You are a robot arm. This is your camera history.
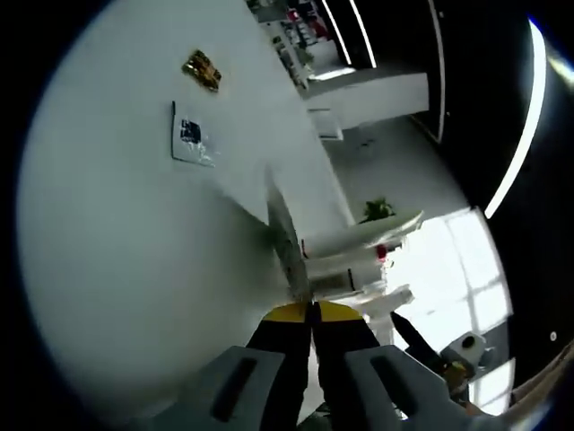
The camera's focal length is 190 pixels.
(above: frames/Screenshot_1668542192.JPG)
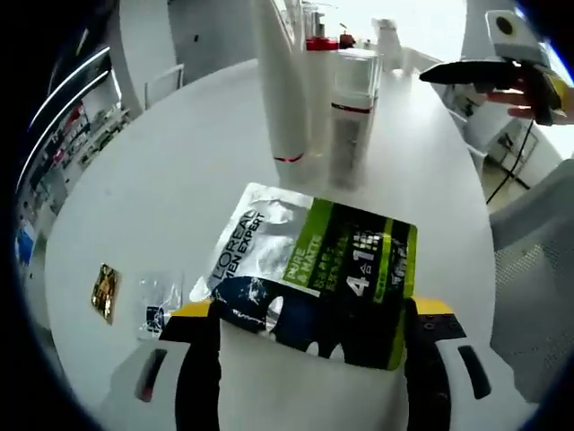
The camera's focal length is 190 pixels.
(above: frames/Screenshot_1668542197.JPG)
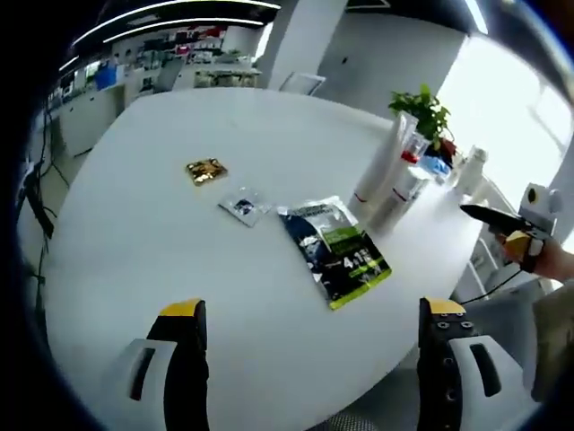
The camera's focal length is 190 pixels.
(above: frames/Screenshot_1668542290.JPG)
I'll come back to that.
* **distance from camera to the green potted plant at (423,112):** 728 mm
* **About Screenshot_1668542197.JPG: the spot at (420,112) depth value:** 308 mm
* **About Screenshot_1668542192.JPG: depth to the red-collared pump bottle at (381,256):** 247 mm
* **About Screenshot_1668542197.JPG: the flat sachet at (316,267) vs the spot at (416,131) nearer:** the flat sachet at (316,267)
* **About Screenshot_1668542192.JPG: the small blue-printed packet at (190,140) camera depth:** 133 mm
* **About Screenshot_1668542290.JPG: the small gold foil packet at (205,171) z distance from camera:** 283 mm
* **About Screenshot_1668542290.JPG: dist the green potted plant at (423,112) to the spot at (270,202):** 958 mm
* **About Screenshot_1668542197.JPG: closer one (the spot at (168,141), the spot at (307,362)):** the spot at (307,362)
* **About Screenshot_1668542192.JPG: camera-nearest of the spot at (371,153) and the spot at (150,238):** the spot at (150,238)
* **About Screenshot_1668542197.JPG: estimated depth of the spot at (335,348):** 101 mm
